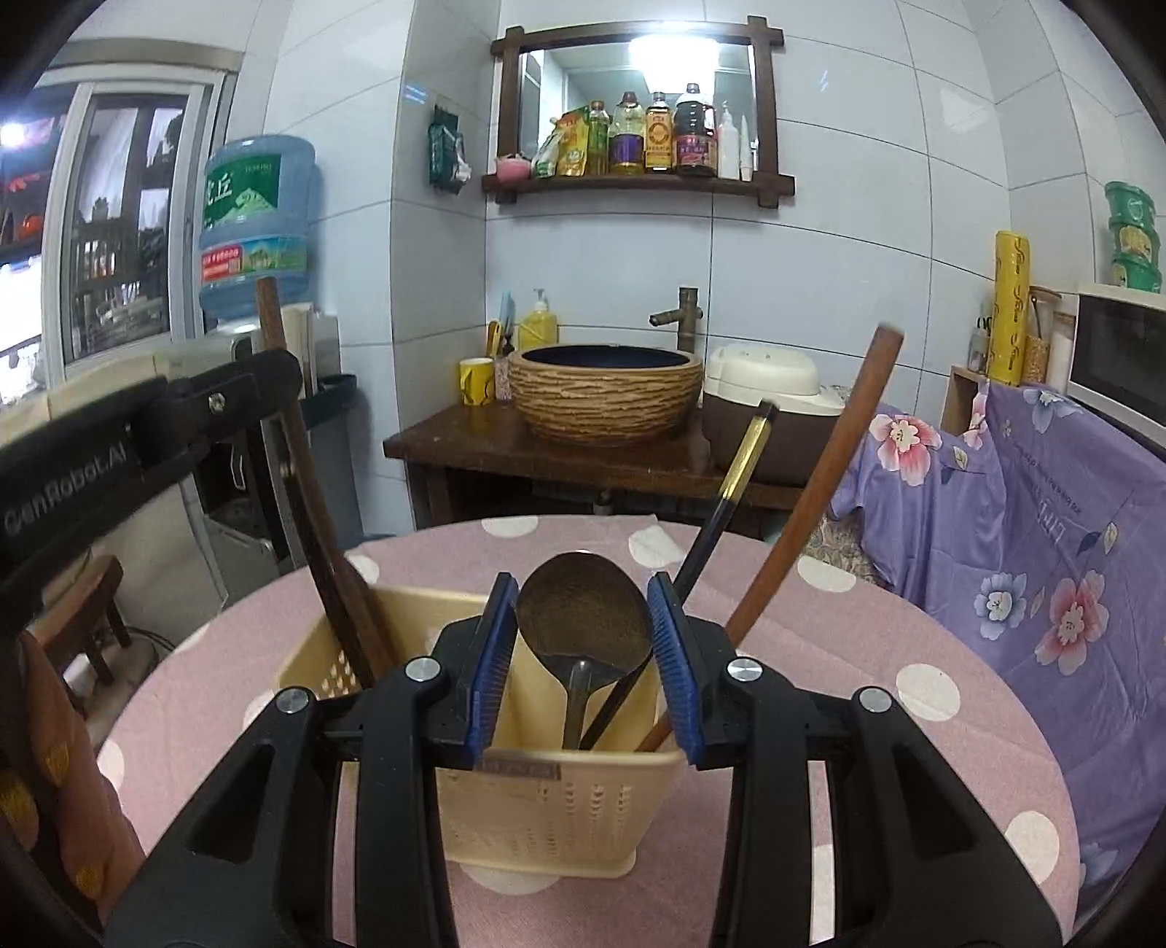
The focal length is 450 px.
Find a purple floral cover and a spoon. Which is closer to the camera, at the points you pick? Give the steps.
Purple floral cover: pixel (957, 515), depth ≈ 54.6 cm
Spoon: pixel (584, 620), depth ≈ 10.7 cm
Comparison: 10.7 < 54.6
Closer to the camera: spoon
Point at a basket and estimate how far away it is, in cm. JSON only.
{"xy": [540, 808], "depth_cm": 12.5}
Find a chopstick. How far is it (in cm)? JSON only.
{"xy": [787, 541], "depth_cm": 9.5}
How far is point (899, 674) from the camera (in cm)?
28.3
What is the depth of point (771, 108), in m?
0.74
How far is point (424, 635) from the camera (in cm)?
17.8
